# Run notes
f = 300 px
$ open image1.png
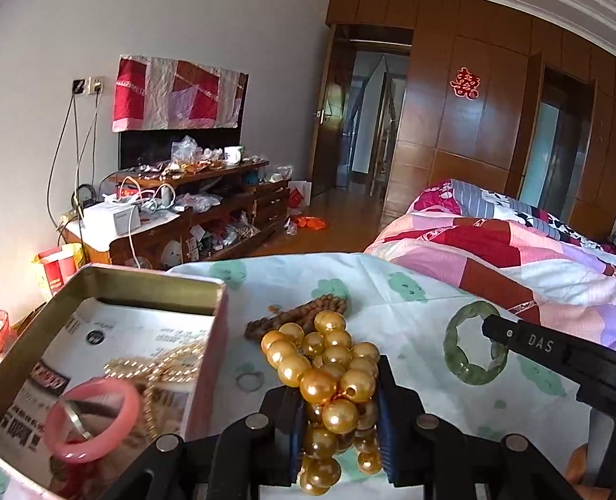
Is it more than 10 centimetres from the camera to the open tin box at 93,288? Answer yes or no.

yes

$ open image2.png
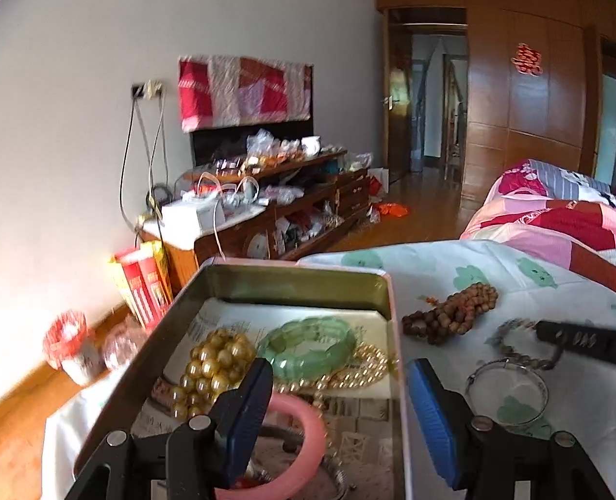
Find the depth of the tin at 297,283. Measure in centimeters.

23 centimetres

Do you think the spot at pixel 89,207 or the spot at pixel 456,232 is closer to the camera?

the spot at pixel 89,207

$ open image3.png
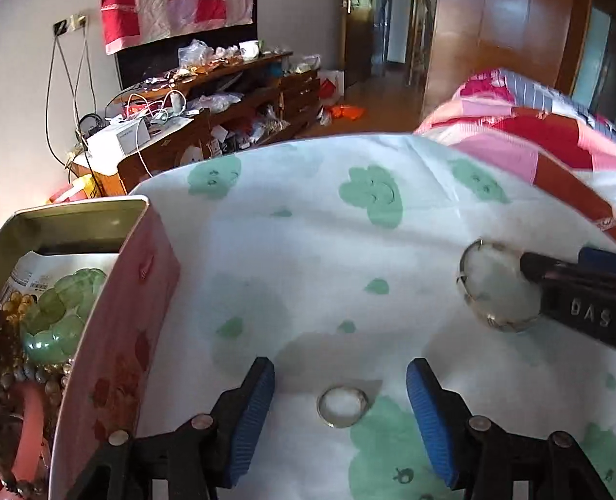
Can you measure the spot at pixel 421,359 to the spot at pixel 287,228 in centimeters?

11 centimetres

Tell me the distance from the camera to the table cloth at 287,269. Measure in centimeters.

16 centimetres

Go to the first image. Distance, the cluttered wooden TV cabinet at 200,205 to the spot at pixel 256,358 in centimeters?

118 centimetres

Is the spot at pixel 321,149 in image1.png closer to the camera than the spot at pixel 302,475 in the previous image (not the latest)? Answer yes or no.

no

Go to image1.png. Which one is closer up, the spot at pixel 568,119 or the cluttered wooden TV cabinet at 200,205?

the cluttered wooden TV cabinet at 200,205

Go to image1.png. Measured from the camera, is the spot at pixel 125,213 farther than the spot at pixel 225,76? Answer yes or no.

no

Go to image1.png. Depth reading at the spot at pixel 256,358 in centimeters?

22 centimetres

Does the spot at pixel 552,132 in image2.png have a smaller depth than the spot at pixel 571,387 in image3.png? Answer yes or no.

no

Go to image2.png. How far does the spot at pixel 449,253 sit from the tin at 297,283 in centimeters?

20 centimetres

